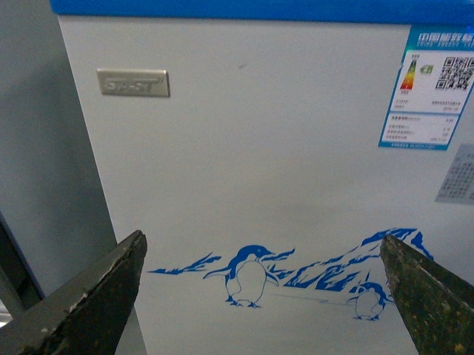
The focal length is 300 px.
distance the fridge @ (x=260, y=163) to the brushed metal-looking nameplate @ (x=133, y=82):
14.8 cm
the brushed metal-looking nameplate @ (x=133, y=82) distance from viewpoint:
28.3 cm
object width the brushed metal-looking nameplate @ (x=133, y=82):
2.4 cm
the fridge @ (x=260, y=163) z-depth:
31.2 cm
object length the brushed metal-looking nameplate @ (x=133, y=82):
7.1 cm
